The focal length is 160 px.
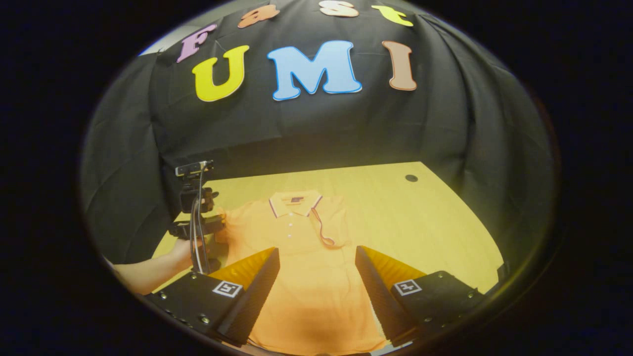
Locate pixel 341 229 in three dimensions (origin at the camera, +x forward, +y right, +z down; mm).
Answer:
(374, 61, 133)

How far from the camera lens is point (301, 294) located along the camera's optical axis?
9.42 inches

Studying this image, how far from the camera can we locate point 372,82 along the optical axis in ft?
1.54

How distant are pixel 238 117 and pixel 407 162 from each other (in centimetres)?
80.5

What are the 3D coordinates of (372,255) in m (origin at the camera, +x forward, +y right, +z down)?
(0.123, 0.051, 0.076)

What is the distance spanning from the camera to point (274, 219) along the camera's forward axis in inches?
17.33

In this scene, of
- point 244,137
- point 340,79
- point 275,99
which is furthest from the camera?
point 244,137

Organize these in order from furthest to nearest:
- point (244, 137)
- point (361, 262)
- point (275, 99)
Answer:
1. point (244, 137)
2. point (275, 99)
3. point (361, 262)

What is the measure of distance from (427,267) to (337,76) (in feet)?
2.42

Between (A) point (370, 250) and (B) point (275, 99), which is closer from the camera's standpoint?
(A) point (370, 250)

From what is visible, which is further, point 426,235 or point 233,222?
point 233,222

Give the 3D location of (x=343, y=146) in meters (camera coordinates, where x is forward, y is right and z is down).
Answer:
(0.634, 0.110, -0.170)

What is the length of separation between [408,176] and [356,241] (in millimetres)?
400

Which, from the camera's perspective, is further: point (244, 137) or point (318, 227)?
point (244, 137)

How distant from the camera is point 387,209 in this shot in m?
0.43

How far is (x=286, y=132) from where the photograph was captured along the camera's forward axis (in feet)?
1.97

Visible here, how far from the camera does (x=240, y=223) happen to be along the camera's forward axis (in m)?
0.43

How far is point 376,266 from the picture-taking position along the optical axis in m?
0.10

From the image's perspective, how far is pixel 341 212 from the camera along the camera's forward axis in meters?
0.43

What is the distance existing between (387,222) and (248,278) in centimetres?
39.0

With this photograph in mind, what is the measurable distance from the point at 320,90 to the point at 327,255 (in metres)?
0.61

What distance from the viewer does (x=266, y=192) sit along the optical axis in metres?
0.57

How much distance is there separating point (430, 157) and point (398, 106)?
0.34 meters
